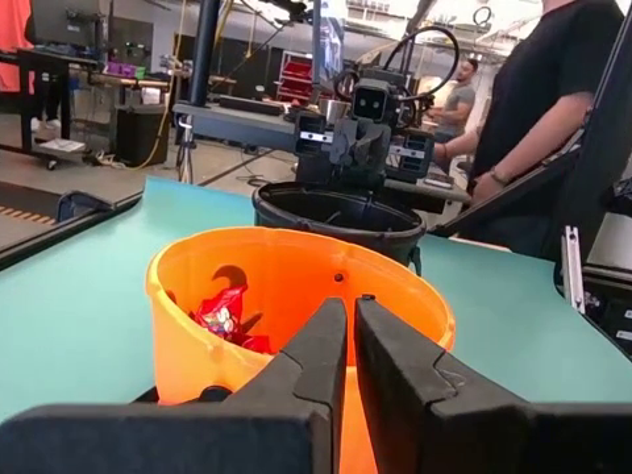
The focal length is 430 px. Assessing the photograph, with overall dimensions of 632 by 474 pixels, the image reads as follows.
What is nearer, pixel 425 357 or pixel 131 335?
pixel 425 357

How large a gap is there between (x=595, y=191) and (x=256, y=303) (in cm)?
68.6

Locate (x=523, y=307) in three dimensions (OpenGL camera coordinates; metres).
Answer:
(0.297, -0.101, -0.611)

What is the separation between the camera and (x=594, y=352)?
52.6cm

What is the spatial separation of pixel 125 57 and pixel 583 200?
5092 millimetres

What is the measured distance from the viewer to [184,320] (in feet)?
0.630

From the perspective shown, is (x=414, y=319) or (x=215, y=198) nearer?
(x=414, y=319)

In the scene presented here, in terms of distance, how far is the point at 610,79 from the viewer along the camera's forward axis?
2.328 ft

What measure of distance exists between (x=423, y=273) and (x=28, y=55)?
15.005 ft

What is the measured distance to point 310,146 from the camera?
1.981 feet

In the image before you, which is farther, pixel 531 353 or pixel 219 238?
pixel 531 353

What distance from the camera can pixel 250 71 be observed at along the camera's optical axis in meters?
4.754

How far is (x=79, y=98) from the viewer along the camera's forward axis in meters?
4.956

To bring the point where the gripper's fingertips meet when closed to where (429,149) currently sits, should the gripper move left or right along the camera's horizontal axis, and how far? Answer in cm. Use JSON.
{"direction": "right", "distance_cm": 14.4}

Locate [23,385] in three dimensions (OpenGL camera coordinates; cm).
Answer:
(-21.9, -11.1, -31.2)

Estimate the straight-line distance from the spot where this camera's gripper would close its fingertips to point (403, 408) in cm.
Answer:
4.5

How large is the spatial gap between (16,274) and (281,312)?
1.061ft

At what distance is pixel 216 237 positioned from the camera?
0.301 metres

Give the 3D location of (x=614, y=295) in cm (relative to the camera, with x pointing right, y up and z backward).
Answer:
(54.9, -10.8, -78.2)

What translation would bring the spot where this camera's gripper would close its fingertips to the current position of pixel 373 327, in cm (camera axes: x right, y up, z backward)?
(0.3, 0.2, 2.3)

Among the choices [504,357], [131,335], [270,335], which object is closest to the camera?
[270,335]

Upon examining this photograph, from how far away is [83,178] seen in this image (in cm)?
389.0

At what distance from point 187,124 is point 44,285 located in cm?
79.6

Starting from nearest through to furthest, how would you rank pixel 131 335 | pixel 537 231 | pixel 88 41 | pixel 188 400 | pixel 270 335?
1. pixel 188 400
2. pixel 270 335
3. pixel 131 335
4. pixel 537 231
5. pixel 88 41

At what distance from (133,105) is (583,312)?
16.509 ft

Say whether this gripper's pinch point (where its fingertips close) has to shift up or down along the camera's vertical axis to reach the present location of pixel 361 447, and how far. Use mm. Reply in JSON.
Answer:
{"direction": "down", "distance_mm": 77}

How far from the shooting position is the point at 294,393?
60 millimetres
